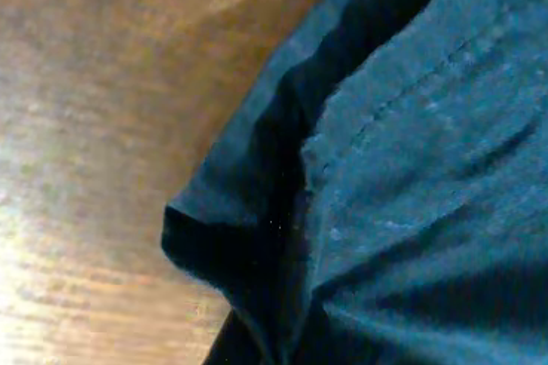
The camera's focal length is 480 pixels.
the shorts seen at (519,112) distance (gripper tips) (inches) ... 2.3
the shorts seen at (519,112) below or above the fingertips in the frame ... above
